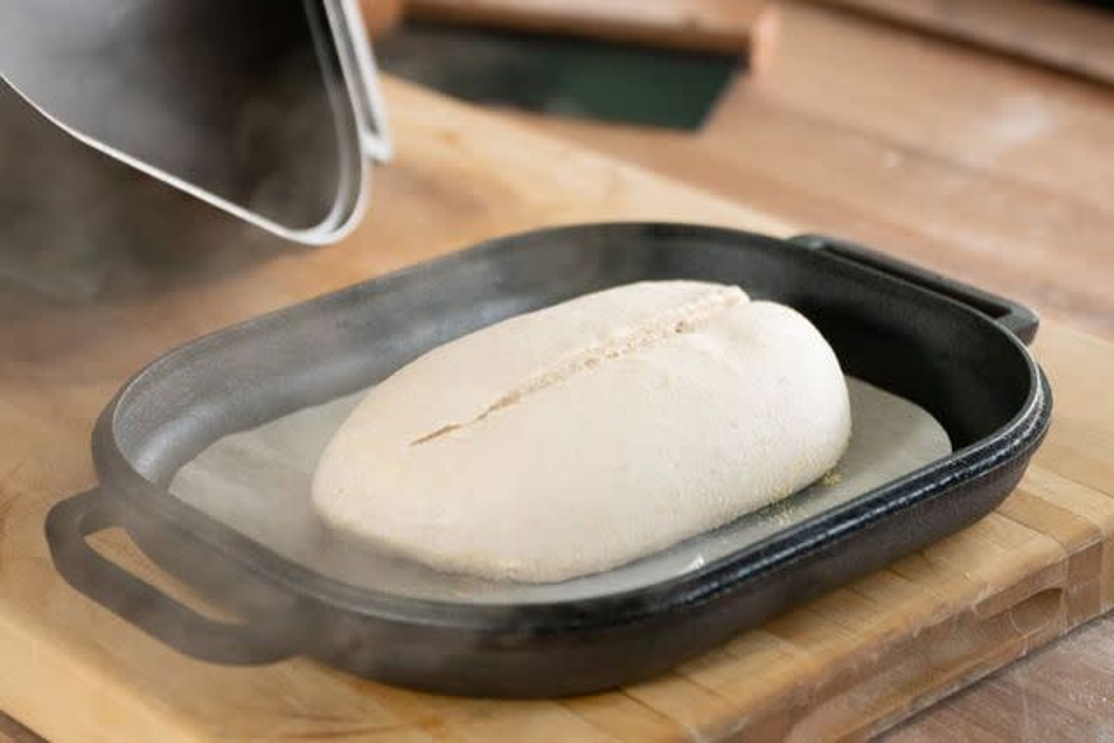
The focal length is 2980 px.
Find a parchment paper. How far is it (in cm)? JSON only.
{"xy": [291, 524], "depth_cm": 98.7}
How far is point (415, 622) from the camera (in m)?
0.870
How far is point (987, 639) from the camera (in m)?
0.981
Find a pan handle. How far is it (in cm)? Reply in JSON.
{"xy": [143, 594], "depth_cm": 93.0}
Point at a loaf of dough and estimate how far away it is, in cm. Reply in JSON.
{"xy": [585, 432], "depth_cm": 96.0}
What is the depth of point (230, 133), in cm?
121.3
